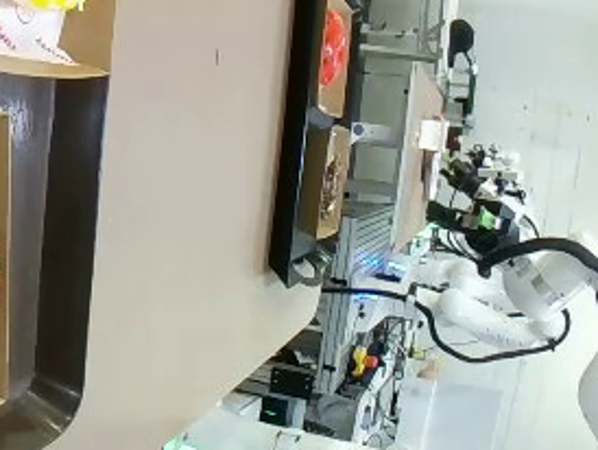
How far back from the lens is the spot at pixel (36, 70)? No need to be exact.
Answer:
roughly 14 inches
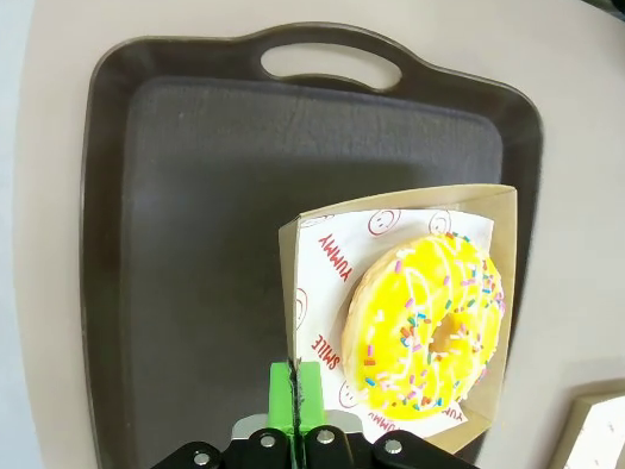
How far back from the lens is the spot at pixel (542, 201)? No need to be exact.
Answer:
roughly 11 inches
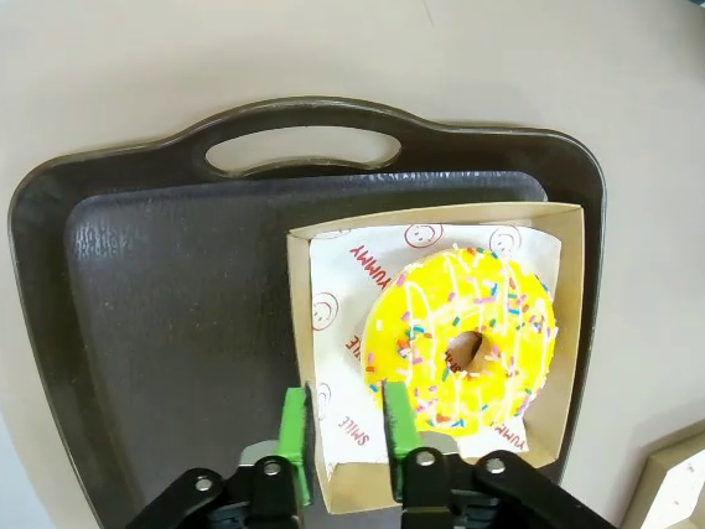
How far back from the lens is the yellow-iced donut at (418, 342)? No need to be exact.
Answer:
roughly 7 inches
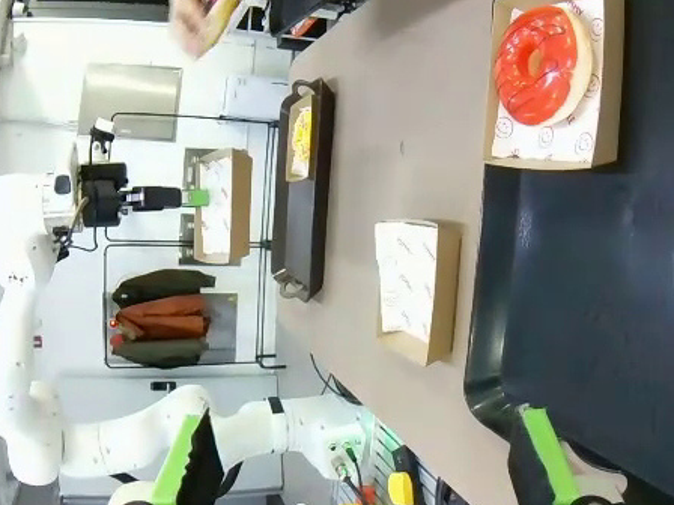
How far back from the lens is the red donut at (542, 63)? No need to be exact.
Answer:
roughly 14 inches
